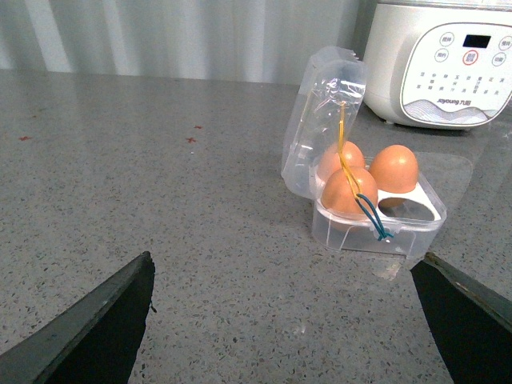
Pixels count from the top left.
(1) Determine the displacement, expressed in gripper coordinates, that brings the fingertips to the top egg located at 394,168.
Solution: 10.8 cm to the right, 4.3 cm down, 16.5 cm forward
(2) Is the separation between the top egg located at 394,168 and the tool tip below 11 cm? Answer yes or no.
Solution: No
